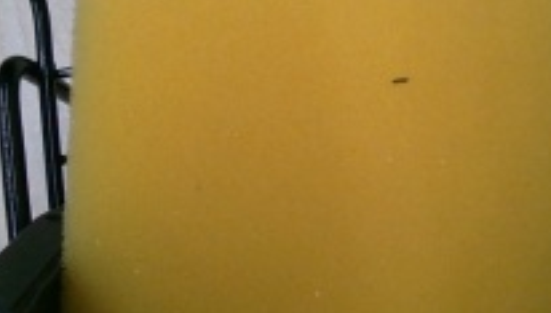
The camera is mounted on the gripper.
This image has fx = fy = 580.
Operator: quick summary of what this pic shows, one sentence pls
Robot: A close view of a large yellow, foam-like surface with a small dark mark on it, and black rods in front of a pale background at the left edge.
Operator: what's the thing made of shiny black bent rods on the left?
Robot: a wire rack or frame
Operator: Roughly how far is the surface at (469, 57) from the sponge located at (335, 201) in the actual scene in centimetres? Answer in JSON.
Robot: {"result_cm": 2.4}
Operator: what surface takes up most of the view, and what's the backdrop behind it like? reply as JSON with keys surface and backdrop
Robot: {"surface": "yellow, foam-like", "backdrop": "pale, plain"}
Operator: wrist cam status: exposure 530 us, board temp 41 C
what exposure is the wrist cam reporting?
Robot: 530 us
